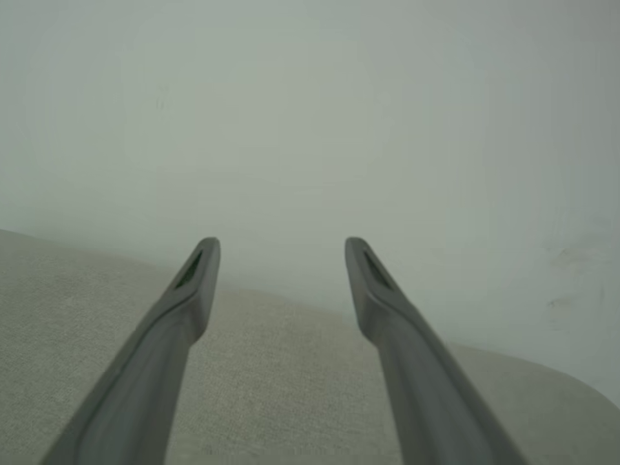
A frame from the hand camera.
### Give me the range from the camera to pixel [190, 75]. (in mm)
Estimated at 534 mm.

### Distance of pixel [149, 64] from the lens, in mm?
It's about 539 mm away.

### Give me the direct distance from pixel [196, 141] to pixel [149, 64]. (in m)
0.158 m

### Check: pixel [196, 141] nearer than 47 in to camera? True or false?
true

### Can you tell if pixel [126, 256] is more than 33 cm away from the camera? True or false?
true

